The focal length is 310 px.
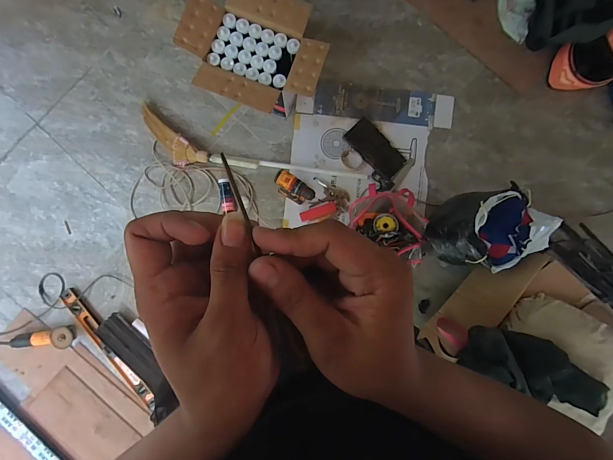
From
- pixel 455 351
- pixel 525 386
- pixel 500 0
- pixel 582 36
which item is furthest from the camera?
pixel 500 0

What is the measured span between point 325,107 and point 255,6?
434mm

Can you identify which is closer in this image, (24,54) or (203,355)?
(203,355)

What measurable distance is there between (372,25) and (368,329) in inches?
58.58

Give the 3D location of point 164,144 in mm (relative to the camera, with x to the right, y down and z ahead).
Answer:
(-579, -349, 1249)

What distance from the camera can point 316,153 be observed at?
130.1cm

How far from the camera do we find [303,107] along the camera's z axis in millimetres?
1288

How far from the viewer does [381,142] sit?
127.0 cm

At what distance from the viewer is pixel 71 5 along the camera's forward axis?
128.7 cm

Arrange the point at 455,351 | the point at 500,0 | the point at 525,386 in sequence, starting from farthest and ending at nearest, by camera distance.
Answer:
the point at 500,0 > the point at 455,351 > the point at 525,386

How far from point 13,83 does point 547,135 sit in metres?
2.205

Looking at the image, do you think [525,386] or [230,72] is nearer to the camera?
[525,386]

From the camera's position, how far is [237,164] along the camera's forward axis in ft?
4.108

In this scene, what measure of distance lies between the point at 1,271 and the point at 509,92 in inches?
91.34

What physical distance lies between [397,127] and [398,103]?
0.102 m

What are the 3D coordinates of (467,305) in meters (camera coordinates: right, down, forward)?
(0.553, 0.259, 1.055)

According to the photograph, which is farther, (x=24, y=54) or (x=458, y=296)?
(x=24, y=54)

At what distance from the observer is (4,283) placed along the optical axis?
50.13 inches

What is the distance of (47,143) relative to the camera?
50.62 inches

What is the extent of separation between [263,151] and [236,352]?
3.971ft

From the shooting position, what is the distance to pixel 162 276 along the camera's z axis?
6.60 inches

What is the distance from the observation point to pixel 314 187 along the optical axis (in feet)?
4.213

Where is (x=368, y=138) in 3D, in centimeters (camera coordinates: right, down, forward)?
(25.7, -38.0, 127.8)
